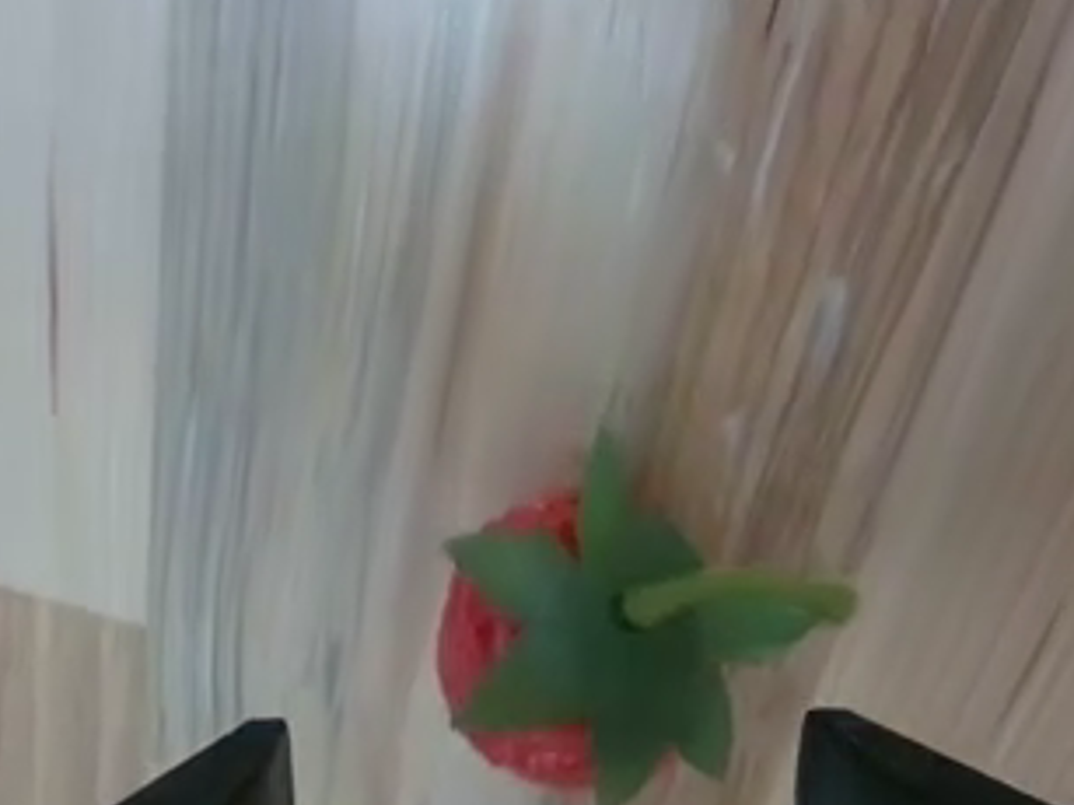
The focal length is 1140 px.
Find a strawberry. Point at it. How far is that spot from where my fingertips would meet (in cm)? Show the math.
Where the fingertips would meet: at (540, 767), depth ≈ 11.0 cm
Strawberry: at (599, 631), depth ≈ 11.3 cm
Ahead = object depth - fingertip depth = 11.3 - 11.0 = 0.3 cm
Right of the fingertips ≈ 0.6 cm
Down from the fingertips ≈ -1.3 cm
Straight-line distance = √(ahead² + right² + down²) = √(0.3² + 0.6² + (-1.3)²) = 1.5 cm
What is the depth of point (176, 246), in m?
0.133
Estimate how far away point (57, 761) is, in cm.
17.6
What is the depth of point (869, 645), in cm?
13.5
